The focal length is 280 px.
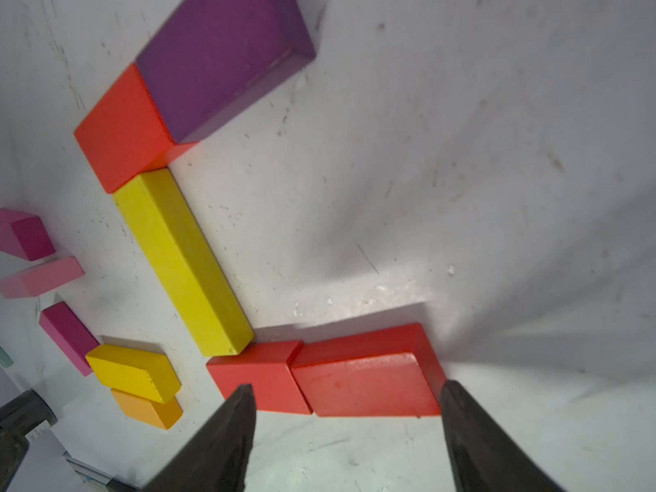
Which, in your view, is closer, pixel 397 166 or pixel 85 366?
pixel 397 166

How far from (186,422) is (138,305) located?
0.357 ft

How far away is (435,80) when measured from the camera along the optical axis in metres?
0.073

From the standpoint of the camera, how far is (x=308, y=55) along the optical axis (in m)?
0.082

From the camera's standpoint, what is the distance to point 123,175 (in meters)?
0.127

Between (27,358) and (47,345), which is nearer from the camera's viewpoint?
(47,345)

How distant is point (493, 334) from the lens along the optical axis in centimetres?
9.4

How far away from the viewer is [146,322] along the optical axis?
0.672 feet

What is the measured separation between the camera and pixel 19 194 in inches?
8.51

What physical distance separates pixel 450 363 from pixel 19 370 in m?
0.649

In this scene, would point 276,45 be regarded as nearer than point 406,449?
Yes

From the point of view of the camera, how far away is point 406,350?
3.78 inches

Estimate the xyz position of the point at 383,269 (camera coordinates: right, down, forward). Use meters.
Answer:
(0.021, 0.008, 0.104)

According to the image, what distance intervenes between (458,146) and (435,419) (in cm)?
10.8

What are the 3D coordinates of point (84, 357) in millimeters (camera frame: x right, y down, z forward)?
(-206, 89, 252)

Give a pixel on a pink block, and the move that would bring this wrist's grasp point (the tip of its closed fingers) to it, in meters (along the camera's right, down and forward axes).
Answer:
(37, 277), offset (-0.200, -0.029, 0.102)

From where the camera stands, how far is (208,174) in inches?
4.90

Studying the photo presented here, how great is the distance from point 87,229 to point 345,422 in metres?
0.197
